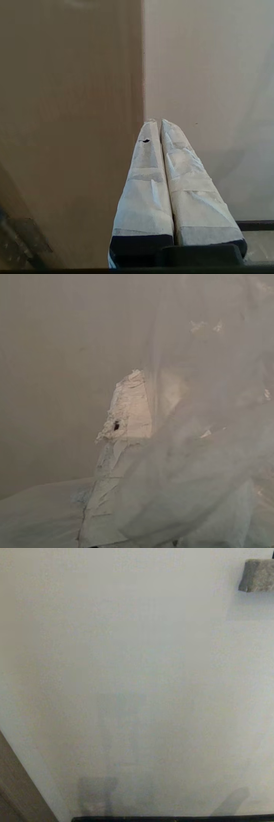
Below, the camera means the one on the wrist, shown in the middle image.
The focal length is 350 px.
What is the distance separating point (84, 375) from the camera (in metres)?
0.48

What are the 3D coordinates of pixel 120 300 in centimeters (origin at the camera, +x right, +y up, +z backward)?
(-1.9, 12.4, -39.3)

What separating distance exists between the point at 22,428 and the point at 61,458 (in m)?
0.10

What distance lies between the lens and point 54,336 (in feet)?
1.41

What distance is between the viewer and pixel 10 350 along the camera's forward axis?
44.9 cm

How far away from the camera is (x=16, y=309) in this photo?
1.325ft

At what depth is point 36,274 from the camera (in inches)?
14.68

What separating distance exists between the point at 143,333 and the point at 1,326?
0.17 metres

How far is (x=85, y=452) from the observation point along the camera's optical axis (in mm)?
604

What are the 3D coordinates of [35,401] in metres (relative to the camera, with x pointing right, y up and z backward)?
(-0.151, 0.014, -0.515)

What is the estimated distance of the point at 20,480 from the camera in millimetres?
680

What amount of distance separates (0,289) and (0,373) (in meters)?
0.13

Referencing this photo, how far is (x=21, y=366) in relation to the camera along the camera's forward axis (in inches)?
18.40

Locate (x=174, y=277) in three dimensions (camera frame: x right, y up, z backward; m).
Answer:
(0.038, 0.140, -0.370)

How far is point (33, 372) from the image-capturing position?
1.559 ft
